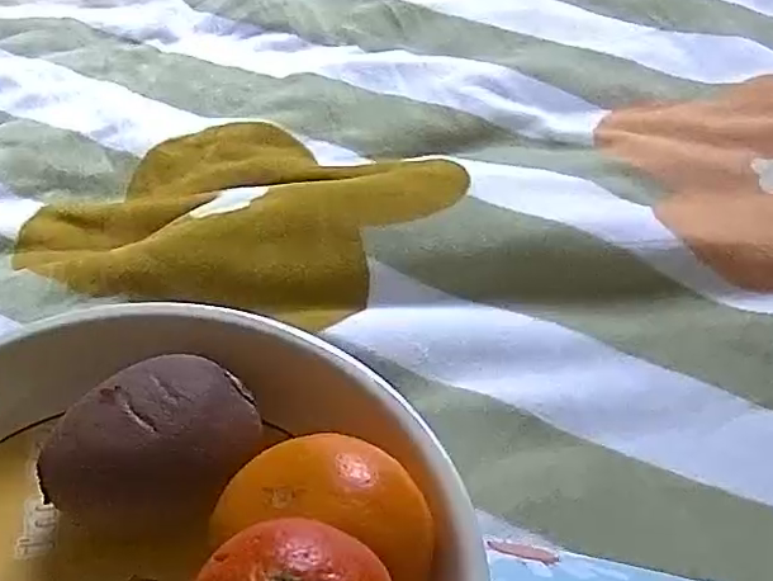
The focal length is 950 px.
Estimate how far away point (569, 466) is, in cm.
49.3
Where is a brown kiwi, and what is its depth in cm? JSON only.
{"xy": [150, 443], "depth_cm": 25.6}
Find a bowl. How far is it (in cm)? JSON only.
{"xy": [442, 490], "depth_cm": 24.2}
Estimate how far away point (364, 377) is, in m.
0.267
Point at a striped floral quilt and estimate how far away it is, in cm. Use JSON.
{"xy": [401, 34], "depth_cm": 75.9}
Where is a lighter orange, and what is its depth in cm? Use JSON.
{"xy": [330, 490], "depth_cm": 22.7}
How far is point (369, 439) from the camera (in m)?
0.263
